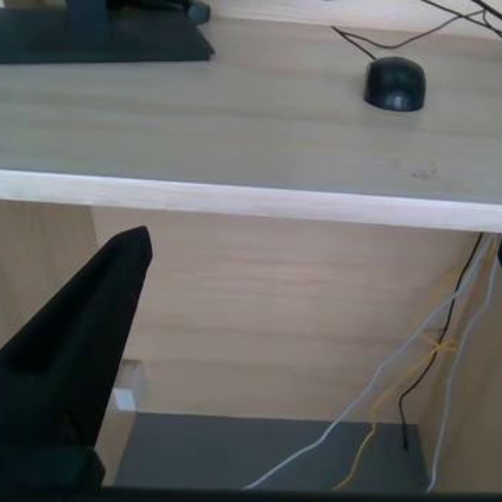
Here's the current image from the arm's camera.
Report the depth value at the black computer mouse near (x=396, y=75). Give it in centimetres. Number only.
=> 36.4
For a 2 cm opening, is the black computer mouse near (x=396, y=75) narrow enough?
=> No
